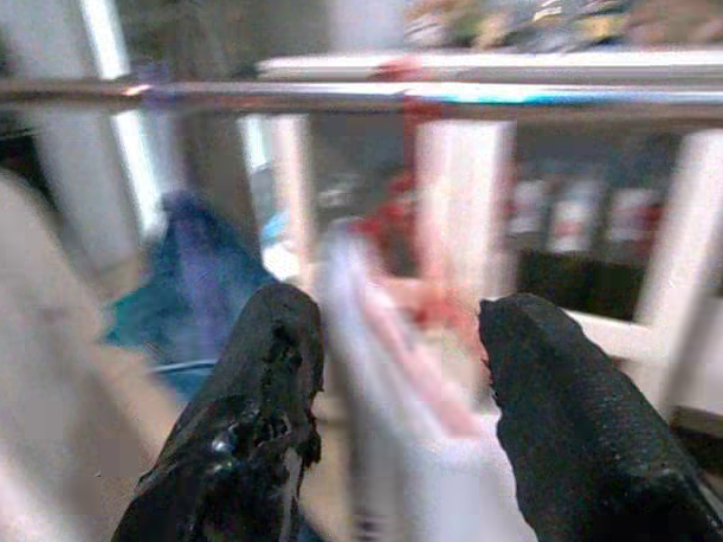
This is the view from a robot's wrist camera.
Question: From where this photo was taken, how far away is the point at <567, 475> in m? Format: JSON
Answer: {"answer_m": 0.066}

Question: Camera-wise, the point at <252, 385> or the point at <641, 304>, which is closer? Format: JSON
Answer: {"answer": "point at <252, 385>"}

Question: depth of the point at <292, 247>
(Unit: m) Format: JSON
Answer: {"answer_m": 1.002}

Question: Find the depth of the point at <490, 260>. (Unit: m) Format: JSON
Answer: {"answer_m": 0.809}

Question: Find the depth of the point at <240, 320>. (Unit: m) Format: JSON
Answer: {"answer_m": 0.082}

Question: camera to the point at <156, 286> distance pls
(Unit: m) Format: JSON
Answer: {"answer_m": 0.429}

